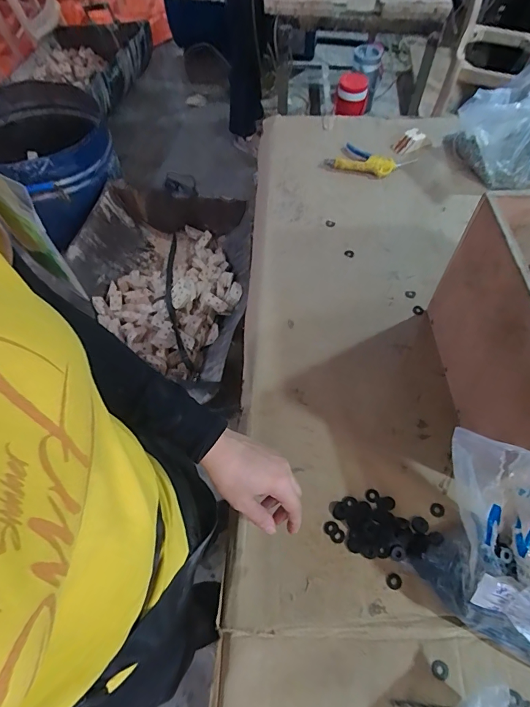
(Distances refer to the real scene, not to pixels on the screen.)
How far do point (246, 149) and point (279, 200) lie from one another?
70.67 inches

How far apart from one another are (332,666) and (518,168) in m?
0.938

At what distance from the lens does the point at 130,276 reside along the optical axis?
1.802m

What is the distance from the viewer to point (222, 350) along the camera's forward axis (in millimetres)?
1553

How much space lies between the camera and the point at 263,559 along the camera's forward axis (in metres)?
0.495

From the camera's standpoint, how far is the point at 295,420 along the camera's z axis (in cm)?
59.8

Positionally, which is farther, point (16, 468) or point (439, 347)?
point (439, 347)

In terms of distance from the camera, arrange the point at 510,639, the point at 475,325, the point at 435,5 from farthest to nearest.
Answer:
the point at 435,5, the point at 475,325, the point at 510,639

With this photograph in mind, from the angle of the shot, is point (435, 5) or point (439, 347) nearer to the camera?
point (439, 347)

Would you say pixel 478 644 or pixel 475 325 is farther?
pixel 475 325

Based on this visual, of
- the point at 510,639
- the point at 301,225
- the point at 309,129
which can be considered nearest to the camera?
the point at 510,639

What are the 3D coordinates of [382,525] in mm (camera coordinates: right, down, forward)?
(158, 231, 503)

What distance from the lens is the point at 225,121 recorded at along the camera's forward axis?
2615 millimetres

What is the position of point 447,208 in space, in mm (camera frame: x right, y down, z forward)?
(384, -296, 824)

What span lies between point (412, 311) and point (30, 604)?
2.190 feet

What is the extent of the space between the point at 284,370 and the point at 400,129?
27.30 inches

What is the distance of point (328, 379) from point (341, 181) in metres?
0.493

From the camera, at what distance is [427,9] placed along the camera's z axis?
1353 mm

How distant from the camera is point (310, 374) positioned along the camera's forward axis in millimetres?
638

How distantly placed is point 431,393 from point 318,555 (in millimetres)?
301

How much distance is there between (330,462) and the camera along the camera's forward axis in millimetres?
560

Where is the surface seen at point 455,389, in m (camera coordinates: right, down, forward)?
(0.302, 0.059, 0.600)

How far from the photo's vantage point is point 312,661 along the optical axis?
431mm
